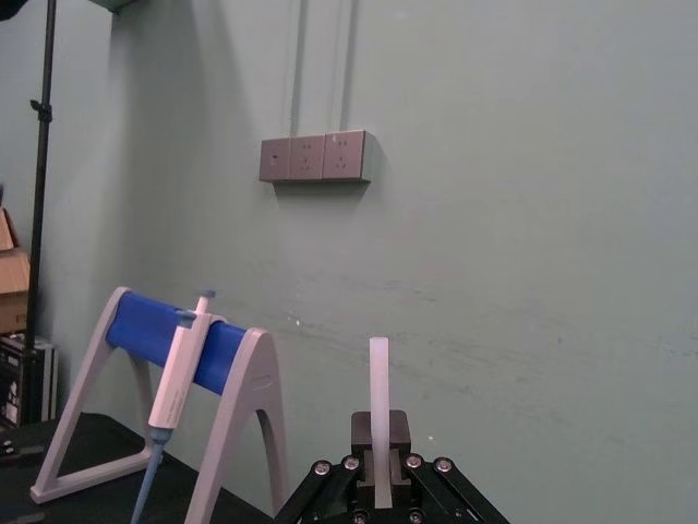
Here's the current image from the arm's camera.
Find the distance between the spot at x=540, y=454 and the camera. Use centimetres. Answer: It's roughly 62.1 centimetres from the lens.
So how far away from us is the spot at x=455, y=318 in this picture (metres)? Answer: About 0.698 metres from the camera.
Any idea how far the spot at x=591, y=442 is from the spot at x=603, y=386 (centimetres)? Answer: It comes to 7.9 centimetres.
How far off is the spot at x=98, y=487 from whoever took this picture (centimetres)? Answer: I'd say 58.3 centimetres.
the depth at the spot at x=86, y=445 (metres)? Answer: Close to 0.690 metres.
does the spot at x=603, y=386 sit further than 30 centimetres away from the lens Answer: Yes.
